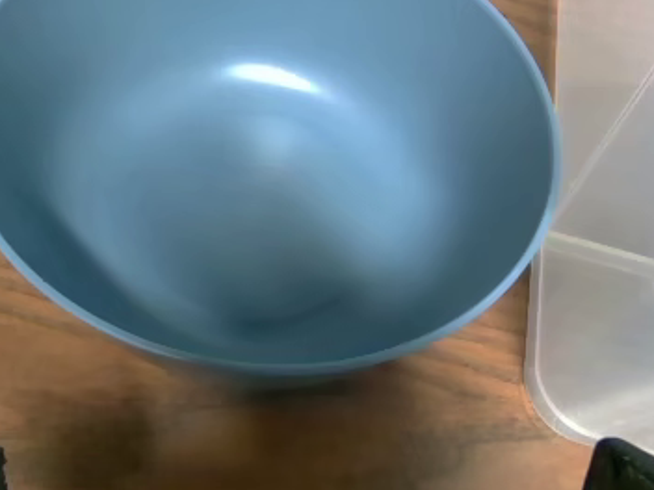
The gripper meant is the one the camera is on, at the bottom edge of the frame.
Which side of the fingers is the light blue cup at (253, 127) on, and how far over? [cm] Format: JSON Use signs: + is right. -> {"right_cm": -1.2}
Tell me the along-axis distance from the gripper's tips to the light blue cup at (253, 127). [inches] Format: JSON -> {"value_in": 6.6}
